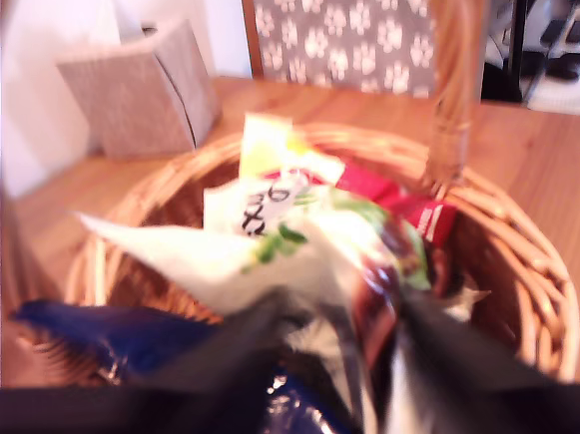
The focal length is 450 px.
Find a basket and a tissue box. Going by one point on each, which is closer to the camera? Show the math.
Basket: pixel (529, 311), depth ≈ 14.5 cm
Tissue box: pixel (143, 92), depth ≈ 45.6 cm
Comparison: 14.5 < 45.6
Answer: basket
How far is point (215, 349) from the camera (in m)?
0.094
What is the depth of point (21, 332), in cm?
13.3
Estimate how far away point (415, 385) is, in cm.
11.2
